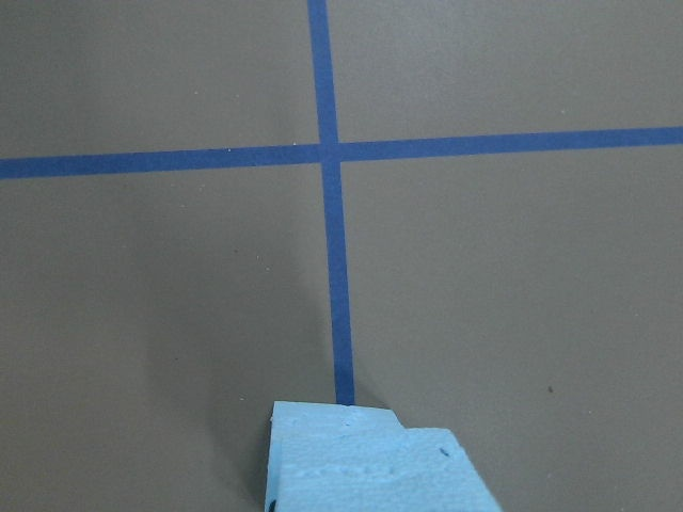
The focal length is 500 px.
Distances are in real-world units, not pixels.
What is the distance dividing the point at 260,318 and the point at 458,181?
0.419 ft

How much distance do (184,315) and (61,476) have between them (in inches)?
3.91

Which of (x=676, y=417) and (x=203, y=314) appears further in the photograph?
(x=676, y=417)

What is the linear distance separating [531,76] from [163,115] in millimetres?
198

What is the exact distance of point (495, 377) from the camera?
0.268 m

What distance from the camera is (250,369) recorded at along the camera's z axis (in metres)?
0.255

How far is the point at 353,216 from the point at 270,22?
10.9cm

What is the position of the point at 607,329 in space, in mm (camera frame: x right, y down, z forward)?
(148, 39, 275)

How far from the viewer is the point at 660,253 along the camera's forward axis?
0.913ft

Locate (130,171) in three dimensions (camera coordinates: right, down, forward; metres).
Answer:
(-0.106, -0.044, 0.250)

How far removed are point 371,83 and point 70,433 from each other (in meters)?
0.235

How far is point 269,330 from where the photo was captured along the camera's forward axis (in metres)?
0.256

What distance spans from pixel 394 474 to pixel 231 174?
0.553ft

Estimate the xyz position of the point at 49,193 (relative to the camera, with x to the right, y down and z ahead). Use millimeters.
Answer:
(-145, -32, 246)

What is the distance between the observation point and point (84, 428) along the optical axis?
0.808ft

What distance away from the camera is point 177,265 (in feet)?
0.826

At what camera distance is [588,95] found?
10.82 inches

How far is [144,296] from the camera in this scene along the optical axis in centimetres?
25.0

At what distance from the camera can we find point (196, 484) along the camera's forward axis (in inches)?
9.90

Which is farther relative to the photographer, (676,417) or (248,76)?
(676,417)

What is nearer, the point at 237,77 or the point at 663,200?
the point at 237,77
